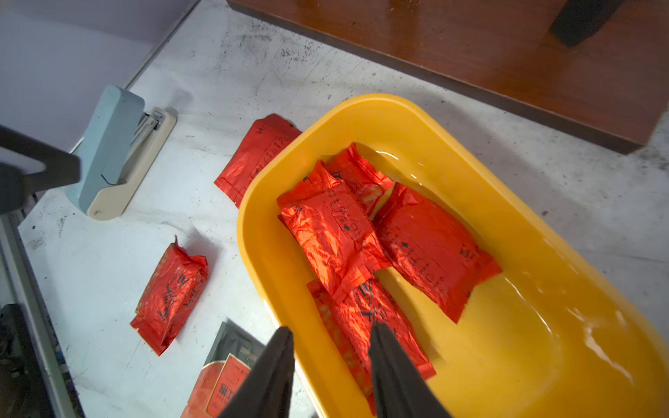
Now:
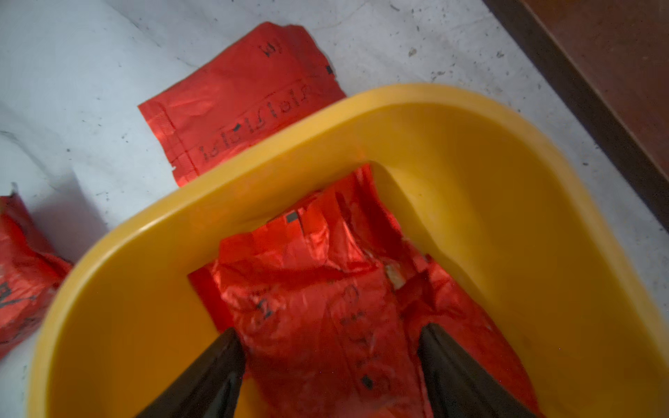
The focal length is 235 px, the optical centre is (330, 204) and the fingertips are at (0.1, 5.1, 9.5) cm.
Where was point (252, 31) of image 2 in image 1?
[251, 127]
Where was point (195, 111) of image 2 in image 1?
[237, 172]
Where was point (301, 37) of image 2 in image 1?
[274, 117]
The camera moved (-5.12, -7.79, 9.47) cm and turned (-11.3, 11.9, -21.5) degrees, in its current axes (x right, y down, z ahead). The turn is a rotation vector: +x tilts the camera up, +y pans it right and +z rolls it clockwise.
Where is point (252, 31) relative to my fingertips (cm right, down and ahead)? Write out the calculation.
Match in image 1: (251, 127)
Lens distortion: small, but non-square pixels can throw off triangulation
Estimated depth ≈ 12.4 cm
Right of the camera ≈ -4.1 cm
Down from the camera ≈ -8.5 cm
Offset = (right, down, depth) − fingertips = (-4.1, -8.5, 12.4) − (0.1, 5.1, 9.5) = (-4.2, -13.6, 2.9) cm
Would closing now pinch that exact spot? no
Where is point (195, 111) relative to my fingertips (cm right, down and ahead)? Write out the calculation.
Match in image 1: (237, 172)
Lens distortion: small
Without the rotation = (237, 172) rotated by (11.3, -11.9, 21.5) degrees = (199, 69)
Disparity in y = 69 − 111 = -42 px
Pixels from centre = 69 − 204 = -135 px
Depth = (focal length × move down − pixels from centre × move ahead) ÷ disparity = (235 × (-7.79) − (-135) × 9.47) ÷ (-42) = (-1830.65 − (-1278.45)) ÷ (-42) = -552.2 ÷ (-42) = 13.1 cm
Right of the camera ≈ -7.5 cm
Down from the camera ≈ -4.8 cm
Offset = (right, down, depth) − fingertips = (-7.5, -4.8, 13.1) − (0.1, 5.1, 9.5) = (-7.6, -9.9, 3.6) cm
Would closing now pinch that exact spot? no
